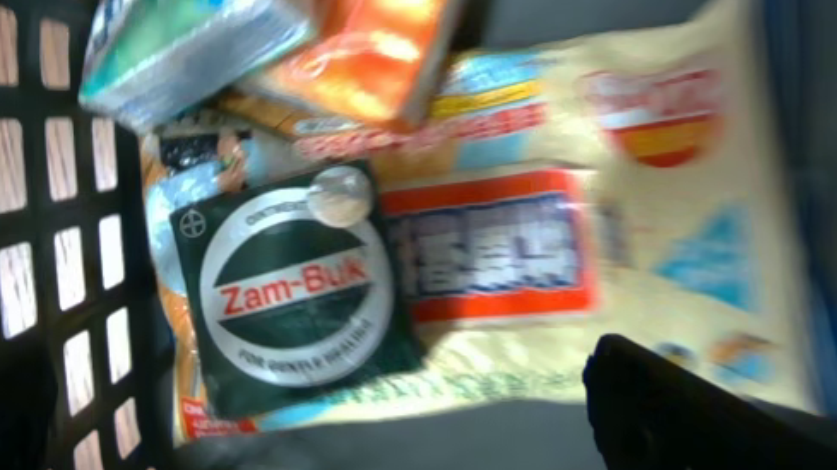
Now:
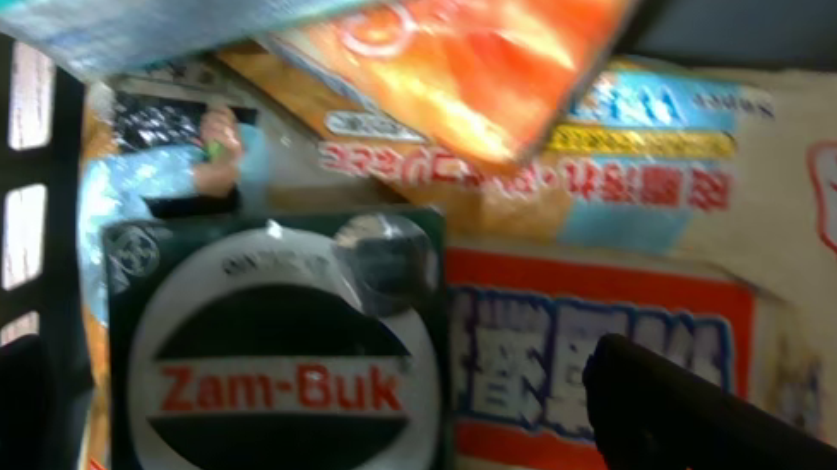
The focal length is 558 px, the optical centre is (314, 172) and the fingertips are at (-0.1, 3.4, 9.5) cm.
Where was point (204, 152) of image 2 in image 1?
[222, 164]
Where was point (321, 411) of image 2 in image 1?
[321, 291]
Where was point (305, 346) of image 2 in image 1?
[303, 255]
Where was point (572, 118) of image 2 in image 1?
[443, 92]
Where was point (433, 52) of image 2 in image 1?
[340, 67]
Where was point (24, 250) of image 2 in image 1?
[113, 262]
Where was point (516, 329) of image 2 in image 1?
[441, 232]
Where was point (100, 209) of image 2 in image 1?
[161, 216]
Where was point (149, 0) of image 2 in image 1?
[179, 70]
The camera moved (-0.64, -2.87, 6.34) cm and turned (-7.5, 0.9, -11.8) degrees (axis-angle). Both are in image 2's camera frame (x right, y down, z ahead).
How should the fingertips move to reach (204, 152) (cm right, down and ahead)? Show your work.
Same point in image 1: (222, 164)
Lens distortion: small
Corrected for the turn = (222, 164) rotated by (7.5, -0.9, 11.8) degrees = (223, 71)
Disparity in y = 71 - 152 = -81 px
Pixels from centre = 71 - 172 = -101 px
Depth = (focal length × move down - pixels from centre × move ahead) / disparity = (558 × (-2.87) - (-101) × 6.34) / (-81) = (-1601.46 - (-640.34)) / (-81) = -961.12 / (-81) = 11.9 cm
Right of the camera = (x - centre x) × depth / focal length = (204 - 314) × 11.9 / 558 = -2.3 cm
Down from the camera = (y - centre y) × depth / focal length = (152 - 172) × 11.9 / 558 = -0.4 cm
From the fingertips = (right, down, depth) - fingertips = (-2.3, -0.4, 11.9) - (-0.1, 3.4, 9.5) = (-2.2, -3.8, 2.4) cm
If I closed now, would that point be between the fingertips? no
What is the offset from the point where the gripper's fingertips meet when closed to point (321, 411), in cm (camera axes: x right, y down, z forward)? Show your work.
Same point in image 1: (321, 291)
Lens distortion: small
Corrected for the turn = (321, 291) rotated by (7.5, -0.9, 11.8) degrees = (296, 215)
Disparity in y = 215 - 411 = -196 px
Pixels from centre = 215 - 172 = 43 px
Depth = (focal length × move down - pixels from centre × move ahead) / disparity = (558 × (-2.87) - 43 × 6.34) / (-196) = (-1601.46 - 272.62) / (-196) = -1874.08 / (-196) = 9.6 cm
Right of the camera = (x - centre x) × depth / focal length = (321 - 314) × 9.6 / 558 = 0.1 cm
Down from the camera = (y - centre y) × depth / focal length = (411 - 172) × 9.6 / 558 = 4.1 cm
From the fingertips = (right, down, depth) - fingertips = (0.1, 4.1, 9.6) - (-0.1, 3.4, 9.5) = (0.2, 0.7, 0.1) cm
If I closed now, would that point be between the fingertips? yes
